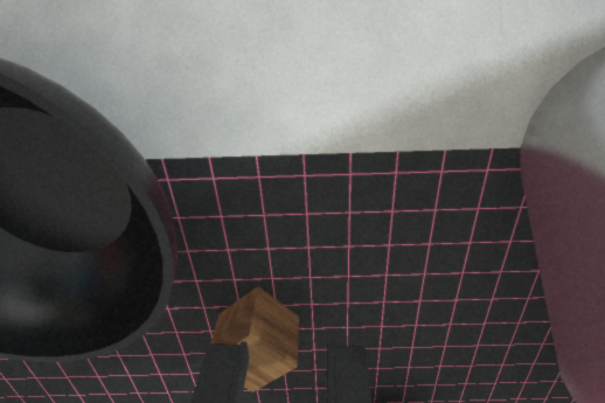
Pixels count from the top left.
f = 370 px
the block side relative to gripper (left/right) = left
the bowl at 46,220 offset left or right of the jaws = 0.092 meters to the left
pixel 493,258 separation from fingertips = 0.094 meters
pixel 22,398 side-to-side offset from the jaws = 0.157 meters to the left
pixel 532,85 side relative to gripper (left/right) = right
